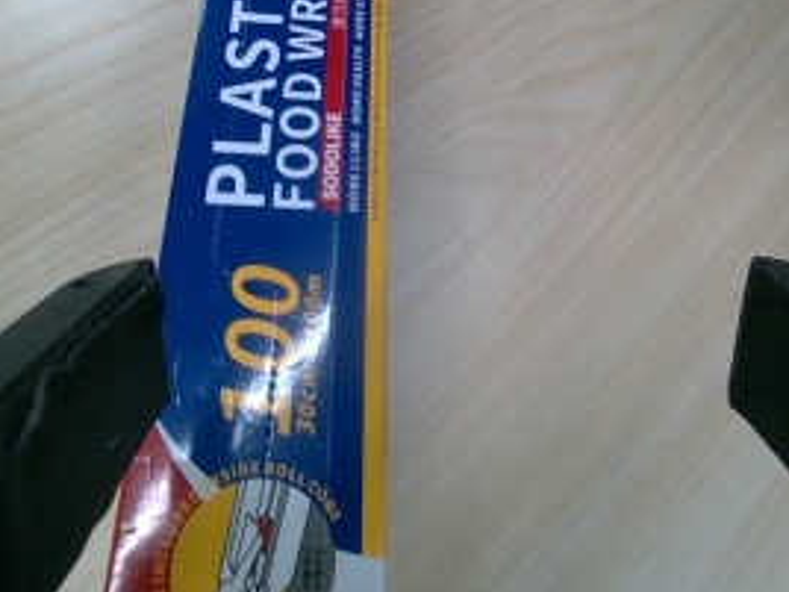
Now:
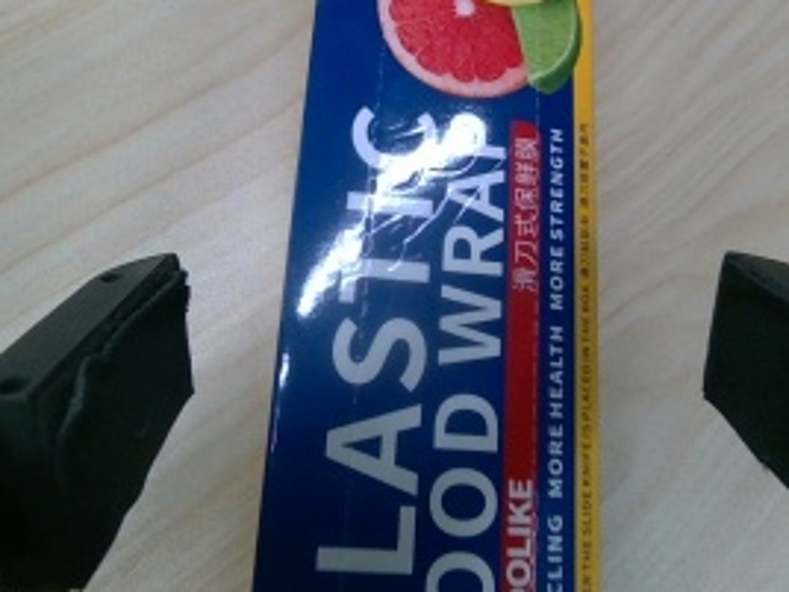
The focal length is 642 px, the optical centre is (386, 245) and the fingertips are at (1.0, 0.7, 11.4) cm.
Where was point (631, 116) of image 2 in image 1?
[460, 20]
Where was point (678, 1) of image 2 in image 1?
out of view
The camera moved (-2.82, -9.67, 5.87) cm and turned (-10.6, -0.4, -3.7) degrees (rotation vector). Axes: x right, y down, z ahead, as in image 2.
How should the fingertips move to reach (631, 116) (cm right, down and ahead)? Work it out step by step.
Match in image 1: (460, 20)
Lens distortion: small
Corrected for the turn = (460, 20) rotated by (10.6, 0.4, 3.7) degrees = (491, -118)
Parallax in y = -118 − 116 = -234 px
Pixels from centre = -118 − 245 = -363 px
Depth = (focal length × move down − pixels from centre × move ahead) ÷ parallax = (642 × (-9.67) − (-363) × 5.87) ÷ (-234) = (-6208.14 − (-2130.81)) ÷ (-234) = -4077.33 ÷ (-234) = 17.4 cm
Right of the camera = (x − centre x) × depth ÷ focal length = (631 − 386) × 17.4 ÷ 642 = 6.6 cm
Down from the camera = (y − centre y) × depth ÷ focal length = (116 − 245) × 17.4 ÷ 642 = -3.5 cm
From the fingertips = (right, down, depth) − fingertips = (6.6, -3.5, 17.4) − (1.0, 0.7, 11.4) = (5.6, -4.2, 6.0) cm
Between the fingers? no
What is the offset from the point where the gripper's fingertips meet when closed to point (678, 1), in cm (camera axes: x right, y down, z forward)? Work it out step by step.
Match in image 1: out of view, so can't triangulate
Estimated depth ≈ 18.4 cm
Right of the camera ≈ 8.5 cm
Down from the camera ≈ -7.1 cm
From the fingertips = (right, down, depth) − fingertips = (8.5, -7.1, 18.4) − (1.0, 0.7, 11.4) = (7.5, -7.8, 7.0) cm
Between the fingers? no
